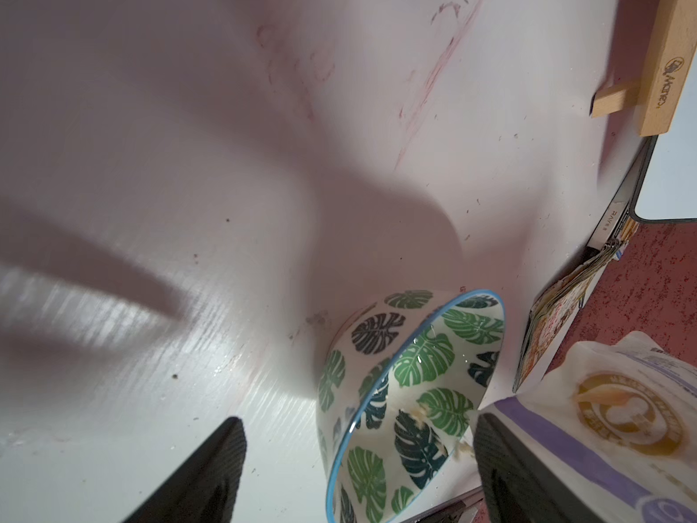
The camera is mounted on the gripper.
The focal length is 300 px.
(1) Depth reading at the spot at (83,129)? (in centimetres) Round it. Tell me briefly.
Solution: Looks like 8 cm.
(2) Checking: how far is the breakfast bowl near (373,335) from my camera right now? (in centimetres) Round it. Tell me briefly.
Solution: Approximately 12 cm.
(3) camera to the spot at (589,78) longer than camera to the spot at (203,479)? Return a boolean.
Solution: true
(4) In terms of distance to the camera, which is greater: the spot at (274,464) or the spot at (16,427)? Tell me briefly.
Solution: That would be the spot at (274,464).
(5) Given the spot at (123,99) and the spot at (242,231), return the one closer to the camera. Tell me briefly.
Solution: The spot at (123,99) is closer.
